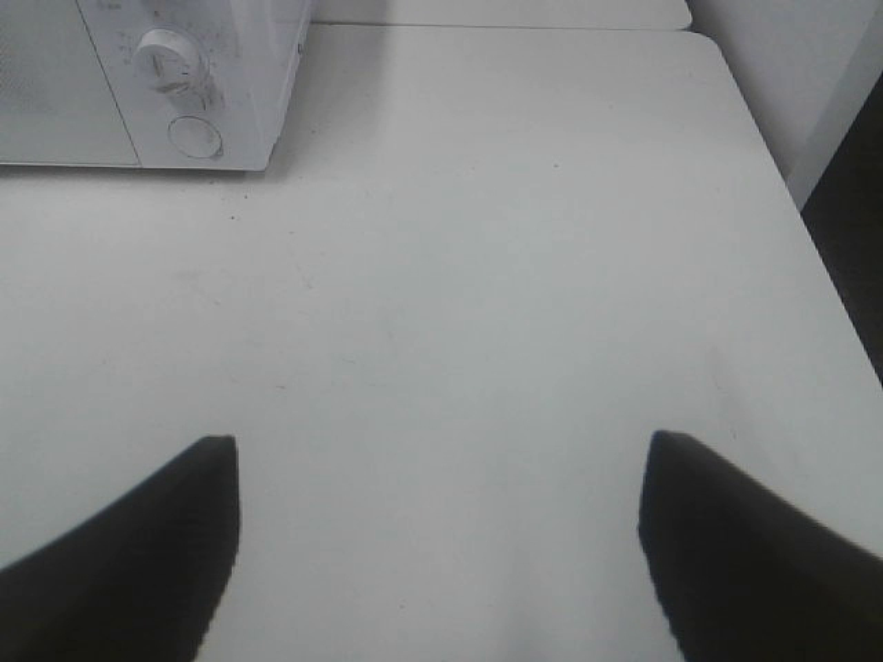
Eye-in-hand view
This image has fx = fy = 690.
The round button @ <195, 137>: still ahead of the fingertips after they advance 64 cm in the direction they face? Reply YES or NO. NO.
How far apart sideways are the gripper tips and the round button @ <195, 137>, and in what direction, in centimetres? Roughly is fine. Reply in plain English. The arm's lateral step to align the jaws with the round button @ <195, 137> is 17 cm to the left.
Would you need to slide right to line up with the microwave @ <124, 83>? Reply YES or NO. NO.
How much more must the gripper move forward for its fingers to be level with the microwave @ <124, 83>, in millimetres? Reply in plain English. Looking down the gripper's axis, the fingertips are behind the microwave @ <124, 83> by 384 mm.
